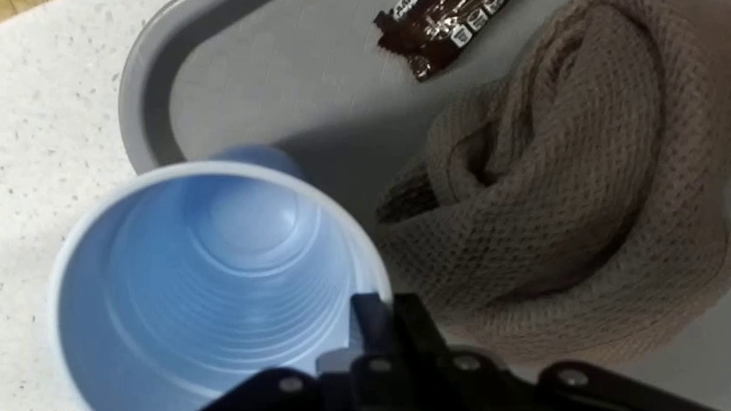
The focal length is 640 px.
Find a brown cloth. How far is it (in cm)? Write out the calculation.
Pixel: (581, 205)
Edge pixels: (511, 70), (717, 300)
Size in the image = sqrt((717 - 511)**2 + (300 - 70)**2) = 309 px
Actual size ~ 12.3 cm
Depth = focal length * actual size / size in the image = 640 * 12.3 / 309 = 25.5 cm
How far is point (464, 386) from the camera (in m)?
0.117
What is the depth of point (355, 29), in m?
0.287
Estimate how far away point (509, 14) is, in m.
0.284
